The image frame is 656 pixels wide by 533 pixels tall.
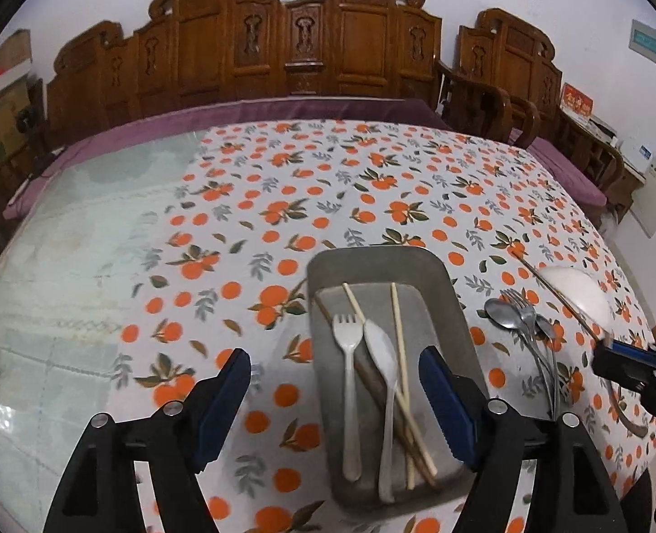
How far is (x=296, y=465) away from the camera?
0.172m

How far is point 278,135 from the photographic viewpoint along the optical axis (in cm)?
50.1

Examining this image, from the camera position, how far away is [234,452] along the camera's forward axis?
17.4 centimetres

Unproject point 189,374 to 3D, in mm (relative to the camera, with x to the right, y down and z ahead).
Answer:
(-125, 94, 213)

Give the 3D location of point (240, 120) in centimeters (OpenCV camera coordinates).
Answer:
(-30.3, -50.7, 83.7)

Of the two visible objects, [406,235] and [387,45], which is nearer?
[406,235]

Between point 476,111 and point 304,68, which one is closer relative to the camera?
point 476,111

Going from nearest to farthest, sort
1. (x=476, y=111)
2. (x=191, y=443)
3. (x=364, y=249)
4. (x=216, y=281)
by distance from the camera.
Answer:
(x=191, y=443)
(x=364, y=249)
(x=216, y=281)
(x=476, y=111)

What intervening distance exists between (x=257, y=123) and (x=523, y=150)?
0.715m

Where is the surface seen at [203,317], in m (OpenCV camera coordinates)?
(-0.122, 0.049, 0.250)

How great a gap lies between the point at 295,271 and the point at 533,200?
48.0 cm

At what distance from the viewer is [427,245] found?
1.065 feet

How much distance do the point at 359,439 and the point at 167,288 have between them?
0.243 m

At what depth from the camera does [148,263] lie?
288 mm

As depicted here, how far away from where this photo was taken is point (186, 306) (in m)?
0.256

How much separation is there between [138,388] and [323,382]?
17.5cm

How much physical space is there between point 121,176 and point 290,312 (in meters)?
0.476

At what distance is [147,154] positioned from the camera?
47.8 cm

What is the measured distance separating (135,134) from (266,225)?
3.270 feet

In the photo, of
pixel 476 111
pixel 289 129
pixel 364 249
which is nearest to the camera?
pixel 364 249

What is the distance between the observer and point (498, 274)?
0.986 feet

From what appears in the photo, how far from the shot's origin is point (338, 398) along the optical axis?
207 mm

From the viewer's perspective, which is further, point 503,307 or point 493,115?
point 493,115
